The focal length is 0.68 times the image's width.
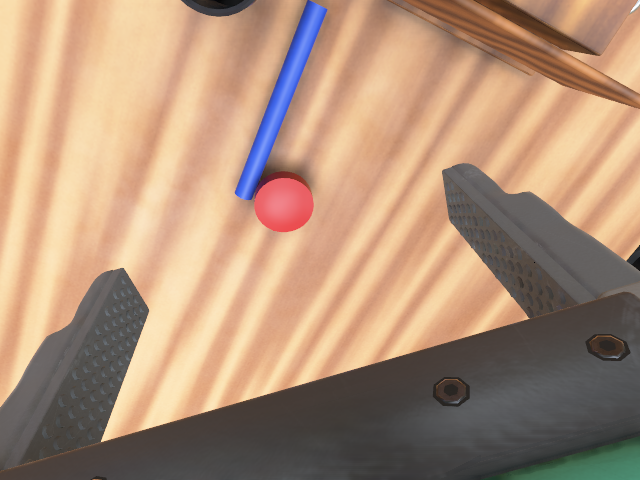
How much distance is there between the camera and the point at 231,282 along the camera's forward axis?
38.0 centimetres

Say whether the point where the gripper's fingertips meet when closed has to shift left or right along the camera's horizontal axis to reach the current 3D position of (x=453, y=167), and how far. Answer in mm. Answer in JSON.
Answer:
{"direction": "right", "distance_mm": 54}

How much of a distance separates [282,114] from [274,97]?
1.2 cm

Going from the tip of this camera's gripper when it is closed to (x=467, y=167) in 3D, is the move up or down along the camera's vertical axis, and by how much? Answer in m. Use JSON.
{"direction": "up", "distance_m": 0.024}

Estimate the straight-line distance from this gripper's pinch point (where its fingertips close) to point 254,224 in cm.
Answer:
20.8

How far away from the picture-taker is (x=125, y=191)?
331mm

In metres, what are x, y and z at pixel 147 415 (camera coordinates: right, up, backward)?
(-0.175, -0.178, -0.446)

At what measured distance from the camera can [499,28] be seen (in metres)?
0.188

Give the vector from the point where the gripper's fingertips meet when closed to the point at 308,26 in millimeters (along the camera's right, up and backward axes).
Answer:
(4, 136, -126)

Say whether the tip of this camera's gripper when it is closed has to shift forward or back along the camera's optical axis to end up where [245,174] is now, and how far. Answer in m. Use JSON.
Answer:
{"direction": "forward", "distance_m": 0.170}

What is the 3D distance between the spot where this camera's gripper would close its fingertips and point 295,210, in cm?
17.5

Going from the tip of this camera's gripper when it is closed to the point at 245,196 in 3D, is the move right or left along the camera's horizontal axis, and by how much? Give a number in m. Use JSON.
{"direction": "left", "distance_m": 0.045}

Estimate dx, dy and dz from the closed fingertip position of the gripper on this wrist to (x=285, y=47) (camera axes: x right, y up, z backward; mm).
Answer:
(-12, 130, -143)

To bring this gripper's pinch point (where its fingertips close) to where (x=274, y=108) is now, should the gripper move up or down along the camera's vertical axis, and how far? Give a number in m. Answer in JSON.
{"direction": "up", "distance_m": 0.091}

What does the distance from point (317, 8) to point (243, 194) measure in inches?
5.29

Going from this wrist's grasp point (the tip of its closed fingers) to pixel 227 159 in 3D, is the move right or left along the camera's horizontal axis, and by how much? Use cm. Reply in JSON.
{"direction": "left", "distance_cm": 5.8}

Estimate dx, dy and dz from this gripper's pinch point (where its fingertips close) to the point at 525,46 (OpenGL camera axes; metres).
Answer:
(0.104, 0.089, -0.049)

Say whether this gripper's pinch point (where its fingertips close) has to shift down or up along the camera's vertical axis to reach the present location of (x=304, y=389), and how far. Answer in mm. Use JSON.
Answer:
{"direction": "down", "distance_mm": 21}

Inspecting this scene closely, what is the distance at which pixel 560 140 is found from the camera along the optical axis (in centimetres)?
34.9
